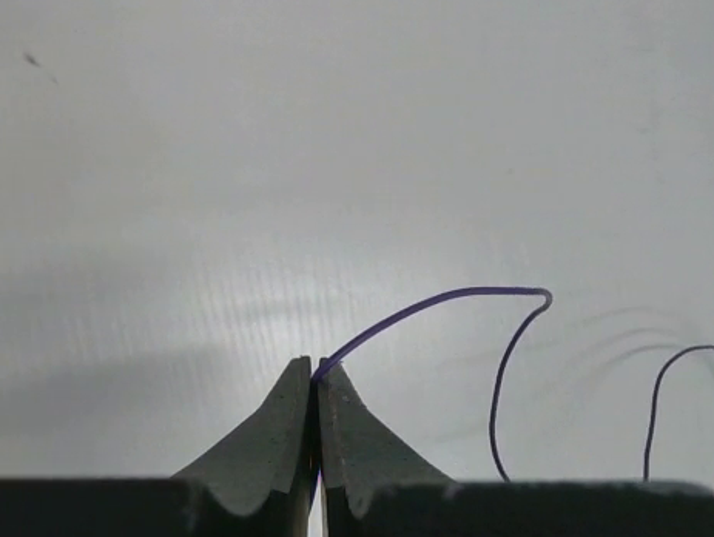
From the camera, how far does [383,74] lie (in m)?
0.282

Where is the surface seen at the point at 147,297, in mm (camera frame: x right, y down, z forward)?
(-84, 11, 236)

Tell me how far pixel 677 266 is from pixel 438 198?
0.141m

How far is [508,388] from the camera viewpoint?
0.937 ft

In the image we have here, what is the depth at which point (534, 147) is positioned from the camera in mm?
305

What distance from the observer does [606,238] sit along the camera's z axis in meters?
0.313

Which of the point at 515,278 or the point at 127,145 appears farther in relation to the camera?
the point at 515,278

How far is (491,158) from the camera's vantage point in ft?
0.970

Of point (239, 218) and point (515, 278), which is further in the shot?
point (515, 278)

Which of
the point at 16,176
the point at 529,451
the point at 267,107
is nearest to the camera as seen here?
the point at 16,176

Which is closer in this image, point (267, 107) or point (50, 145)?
point (50, 145)

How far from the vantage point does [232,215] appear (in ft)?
0.825

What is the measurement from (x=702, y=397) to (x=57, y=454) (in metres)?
0.313

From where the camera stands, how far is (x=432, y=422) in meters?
0.271

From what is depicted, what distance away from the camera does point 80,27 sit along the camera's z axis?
0.788 feet

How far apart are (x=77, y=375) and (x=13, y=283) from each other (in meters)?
0.043

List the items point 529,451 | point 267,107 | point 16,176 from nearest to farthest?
point 16,176 → point 267,107 → point 529,451

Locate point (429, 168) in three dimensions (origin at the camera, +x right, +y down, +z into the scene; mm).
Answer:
(33, -46, 284)

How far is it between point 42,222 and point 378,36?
168 mm

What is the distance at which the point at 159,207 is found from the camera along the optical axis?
0.794 feet

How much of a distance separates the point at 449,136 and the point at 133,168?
14.3cm

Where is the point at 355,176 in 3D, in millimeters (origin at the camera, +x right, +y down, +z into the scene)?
(-1, -40, 272)

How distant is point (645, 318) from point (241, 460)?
0.285 meters
